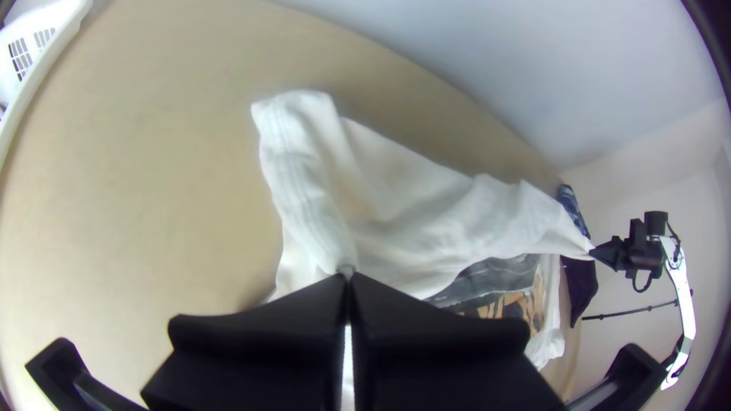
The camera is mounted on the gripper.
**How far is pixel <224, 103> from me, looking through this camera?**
0.191m

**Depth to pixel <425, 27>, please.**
0.419m

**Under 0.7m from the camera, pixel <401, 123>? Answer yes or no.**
yes

